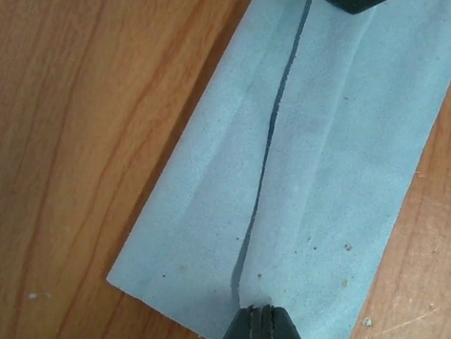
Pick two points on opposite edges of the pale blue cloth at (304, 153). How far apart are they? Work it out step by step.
Actual size: about 7.2 cm
Edge pixels: (201, 99), (400, 203)
Size in the image = sqrt((400 - 201)^2 + (203 - 99)^2) = 225 px
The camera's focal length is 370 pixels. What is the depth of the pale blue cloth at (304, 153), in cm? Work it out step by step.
Depth = focal length * actual size / size in the image = 370 * 7.2 / 225 = 11.8 cm
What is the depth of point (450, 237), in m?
0.12
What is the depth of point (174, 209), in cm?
11.4
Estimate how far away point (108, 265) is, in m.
0.11
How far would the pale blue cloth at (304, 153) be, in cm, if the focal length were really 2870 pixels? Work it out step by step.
Depth = focal length * actual size / size in the image = 2870 * 7.2 / 225 = 91.8 cm
